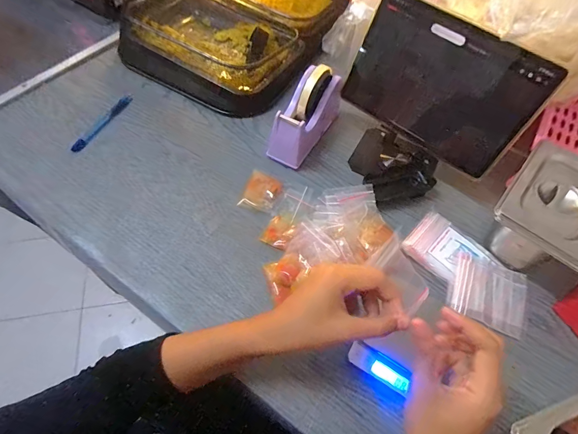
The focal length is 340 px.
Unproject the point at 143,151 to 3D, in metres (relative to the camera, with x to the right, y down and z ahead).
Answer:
(-0.233, -0.105, 0.546)

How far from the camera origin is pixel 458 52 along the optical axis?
1.488 feet

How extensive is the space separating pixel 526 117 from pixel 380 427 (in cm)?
41.3

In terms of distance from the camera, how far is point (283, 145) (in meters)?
0.515

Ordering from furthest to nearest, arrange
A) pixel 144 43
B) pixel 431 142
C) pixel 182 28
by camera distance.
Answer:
pixel 182 28, pixel 144 43, pixel 431 142

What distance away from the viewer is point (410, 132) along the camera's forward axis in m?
0.531

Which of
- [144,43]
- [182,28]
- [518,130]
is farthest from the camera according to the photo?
[182,28]

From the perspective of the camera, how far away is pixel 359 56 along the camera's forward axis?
519 mm

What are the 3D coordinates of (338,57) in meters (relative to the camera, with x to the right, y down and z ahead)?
(0.101, -0.325, 0.696)

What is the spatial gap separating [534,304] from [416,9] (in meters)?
0.427

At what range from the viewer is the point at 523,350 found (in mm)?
435

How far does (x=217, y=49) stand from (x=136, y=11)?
6.44 inches

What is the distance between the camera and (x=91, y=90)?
610 millimetres

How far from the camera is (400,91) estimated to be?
0.514 metres

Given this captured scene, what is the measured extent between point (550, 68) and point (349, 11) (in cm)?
31.3

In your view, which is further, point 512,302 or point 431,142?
point 431,142

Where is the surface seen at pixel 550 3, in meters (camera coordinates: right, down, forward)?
(0.332, -0.271, 0.434)

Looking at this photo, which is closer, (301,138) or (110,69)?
(301,138)

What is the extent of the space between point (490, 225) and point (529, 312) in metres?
0.126

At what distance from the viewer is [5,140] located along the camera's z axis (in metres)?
0.554

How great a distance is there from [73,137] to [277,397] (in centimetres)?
50.2

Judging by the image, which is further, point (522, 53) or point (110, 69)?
point (110, 69)

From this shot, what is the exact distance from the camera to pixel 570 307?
1.469 ft
